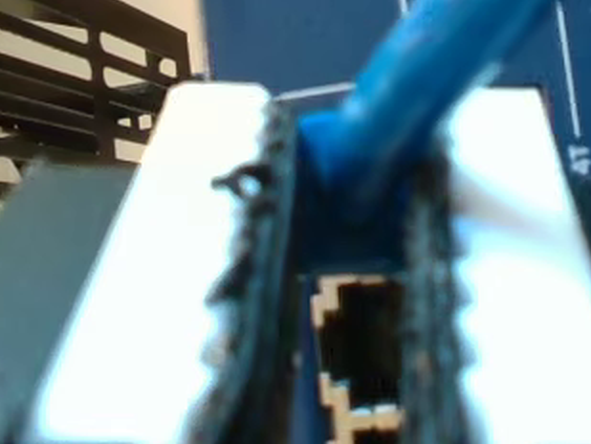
Q: Let me know the depth of the surface at (557, 29). Report lengths in cm. A rough figure will do. Write numbers in words.
A: Eleven centimetres
Q: Let me know the depth of the surface at (39, 50). Report lengths in cm. A rough figure will do. Write numbers in words.
A: Forty-two centimetres
Q: Let me know the depth of the surface at (373, 322). Report lengths in cm. A rough figure will do. Write numbers in words.
A: Twelve centimetres
Q: Let me know the depth of the surface at (561, 307). Report lengths in cm. A rough figure will do. Write numbers in words.
A: Seven centimetres
Q: Let me know the depth of the surface at (362, 265). Report lengths in cm. A rough figure will do. Write numbers in words.
A: Eleven centimetres
